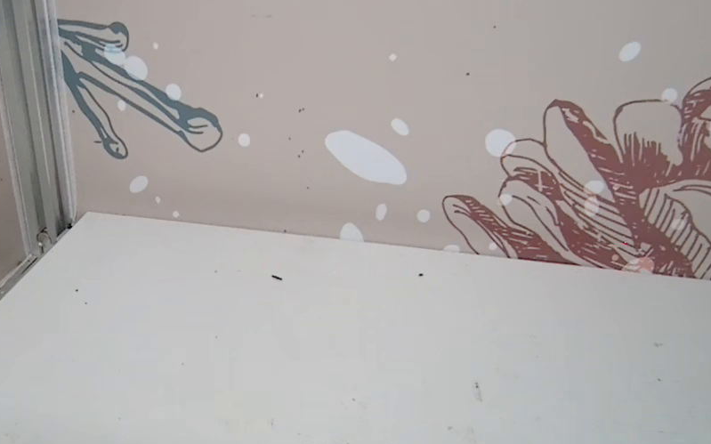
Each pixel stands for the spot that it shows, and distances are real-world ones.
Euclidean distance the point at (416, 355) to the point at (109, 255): 0.23 m
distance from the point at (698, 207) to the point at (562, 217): 0.08 m
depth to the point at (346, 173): 0.50 m
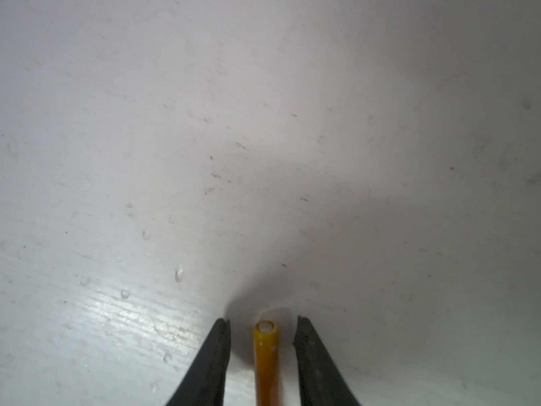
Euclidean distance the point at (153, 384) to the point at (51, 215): 0.08 m
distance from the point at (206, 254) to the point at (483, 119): 0.12 m
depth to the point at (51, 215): 0.09 m
